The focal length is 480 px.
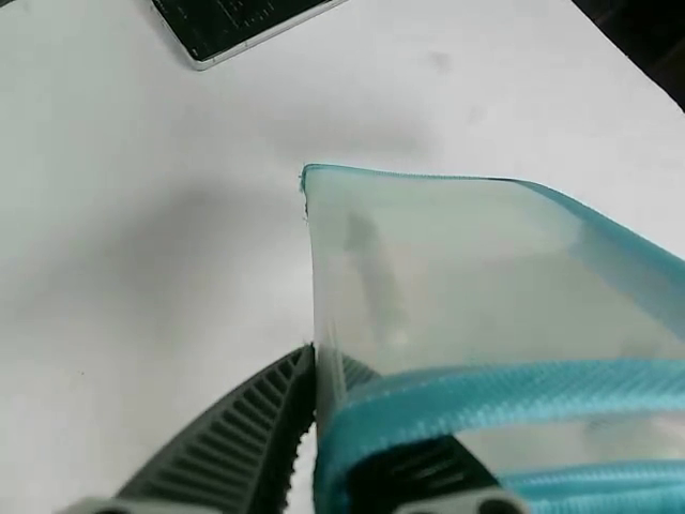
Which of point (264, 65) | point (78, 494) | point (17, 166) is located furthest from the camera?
point (264, 65)

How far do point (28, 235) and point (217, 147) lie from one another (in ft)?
0.461

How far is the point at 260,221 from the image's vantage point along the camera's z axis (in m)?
0.350

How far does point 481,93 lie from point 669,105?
0.569ft

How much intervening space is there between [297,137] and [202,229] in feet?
0.332

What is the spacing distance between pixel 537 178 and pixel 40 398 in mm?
386

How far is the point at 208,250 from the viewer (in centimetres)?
34.0

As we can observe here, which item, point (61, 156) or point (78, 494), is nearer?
point (78, 494)

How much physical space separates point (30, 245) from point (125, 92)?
0.131 meters

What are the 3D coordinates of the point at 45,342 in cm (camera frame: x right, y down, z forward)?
(-19.0, 5.3, 31.0)

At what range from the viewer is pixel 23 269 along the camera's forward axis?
320 millimetres

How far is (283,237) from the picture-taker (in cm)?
34.9

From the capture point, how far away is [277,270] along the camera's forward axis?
342mm

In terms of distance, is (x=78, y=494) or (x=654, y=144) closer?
(x=78, y=494)

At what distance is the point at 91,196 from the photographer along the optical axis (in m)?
0.339

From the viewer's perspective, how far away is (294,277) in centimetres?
34.3

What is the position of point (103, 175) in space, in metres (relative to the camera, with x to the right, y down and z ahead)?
(-0.171, -0.060, 0.345)

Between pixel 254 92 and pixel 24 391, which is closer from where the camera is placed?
pixel 24 391

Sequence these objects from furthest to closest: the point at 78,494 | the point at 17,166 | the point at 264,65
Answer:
the point at 264,65
the point at 17,166
the point at 78,494

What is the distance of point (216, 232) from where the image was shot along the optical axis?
1.128 ft

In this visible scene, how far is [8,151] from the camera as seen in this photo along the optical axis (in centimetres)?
34.0

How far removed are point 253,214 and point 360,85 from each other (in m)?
0.140

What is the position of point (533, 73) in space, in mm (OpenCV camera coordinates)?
(163, -159, 416)
